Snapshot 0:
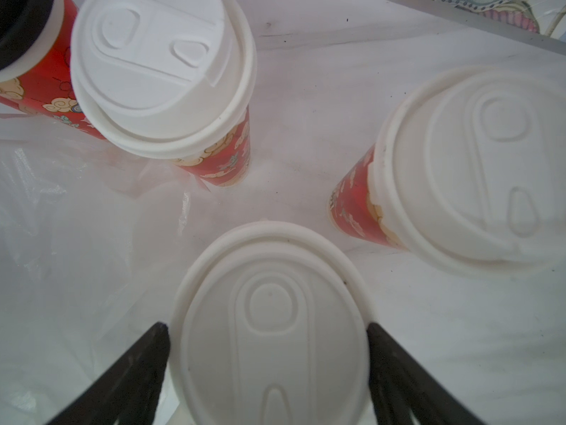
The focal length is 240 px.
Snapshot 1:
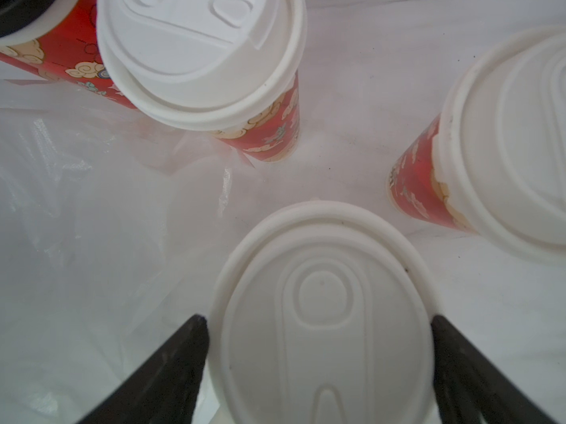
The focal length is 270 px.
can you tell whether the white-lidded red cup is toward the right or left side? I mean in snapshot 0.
right
